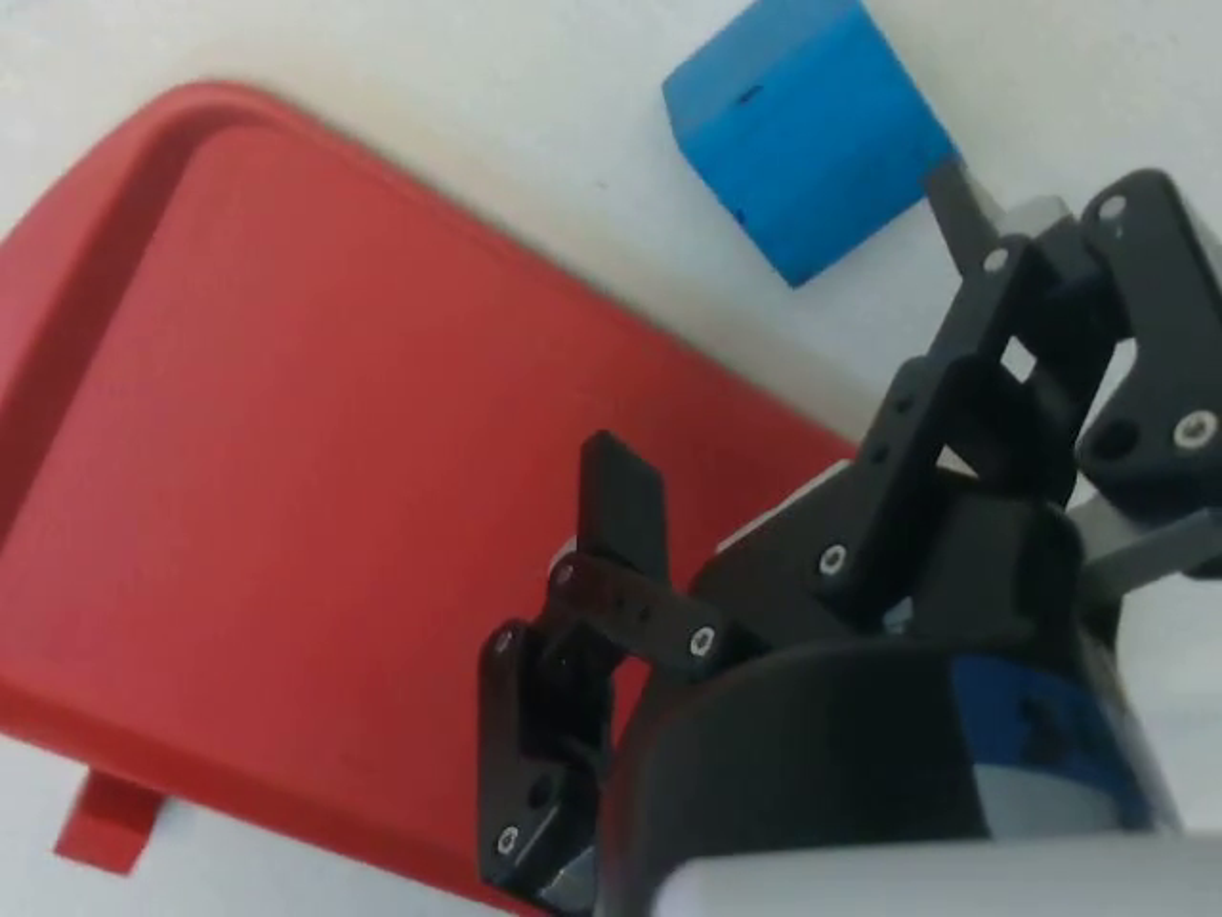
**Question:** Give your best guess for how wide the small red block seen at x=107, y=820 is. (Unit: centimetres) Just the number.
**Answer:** 2.9

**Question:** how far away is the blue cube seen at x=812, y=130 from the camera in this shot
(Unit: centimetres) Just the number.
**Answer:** 26.3

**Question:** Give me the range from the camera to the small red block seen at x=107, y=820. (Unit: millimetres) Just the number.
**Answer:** 423

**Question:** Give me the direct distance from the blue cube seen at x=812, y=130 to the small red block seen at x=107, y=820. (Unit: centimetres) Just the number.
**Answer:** 34.3

